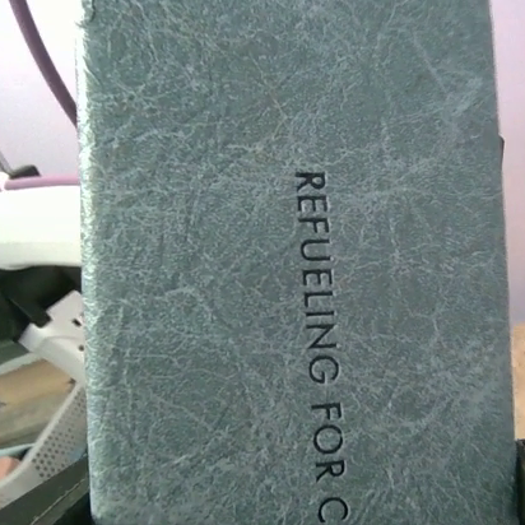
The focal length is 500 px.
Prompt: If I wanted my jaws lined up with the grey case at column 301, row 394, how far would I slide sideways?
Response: left: 0.3 centimeters

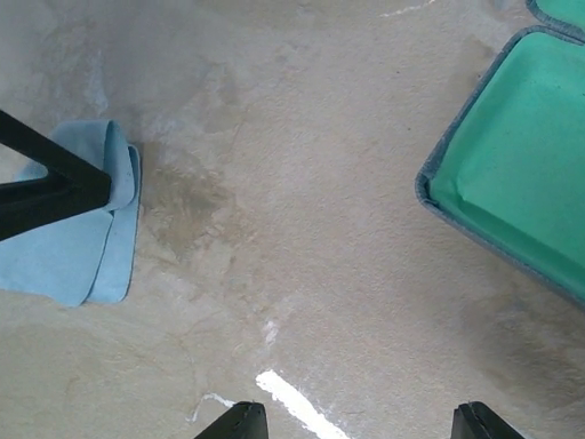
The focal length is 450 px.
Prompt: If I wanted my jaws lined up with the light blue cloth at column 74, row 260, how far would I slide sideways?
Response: left: 14.4 centimeters

